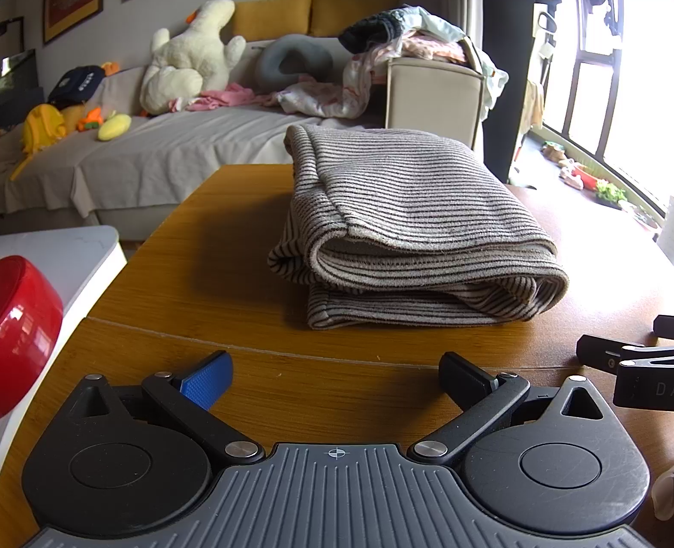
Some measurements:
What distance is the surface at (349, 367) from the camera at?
15.6 cm
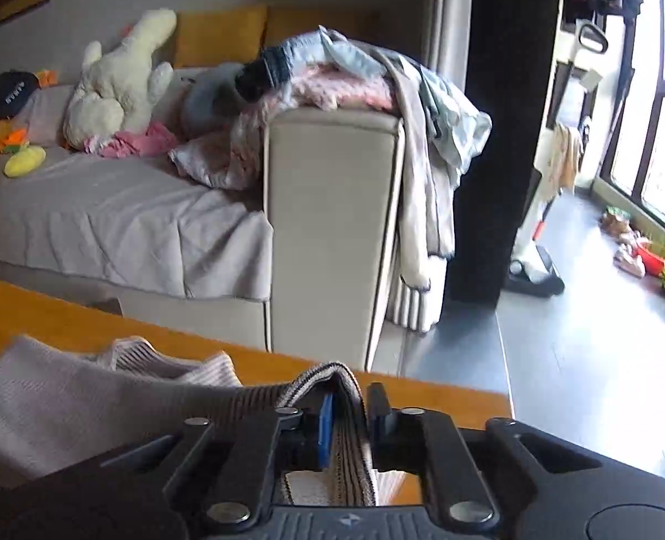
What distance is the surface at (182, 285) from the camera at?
86.0 cm
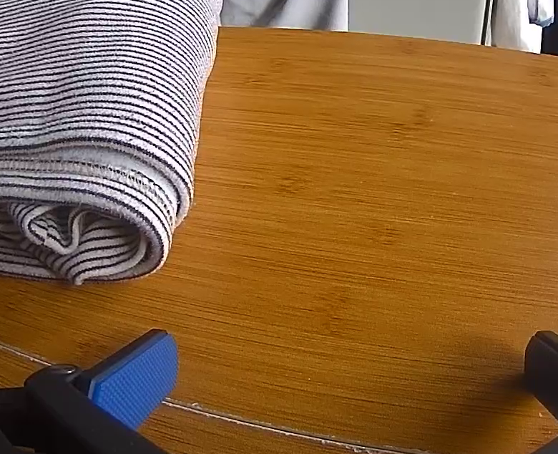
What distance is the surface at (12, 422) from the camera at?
8.4 cm
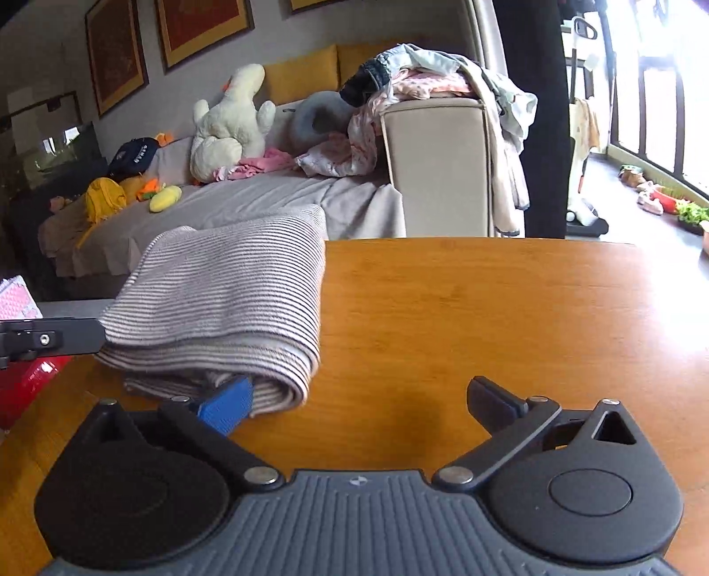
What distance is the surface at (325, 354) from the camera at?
21.9 cm
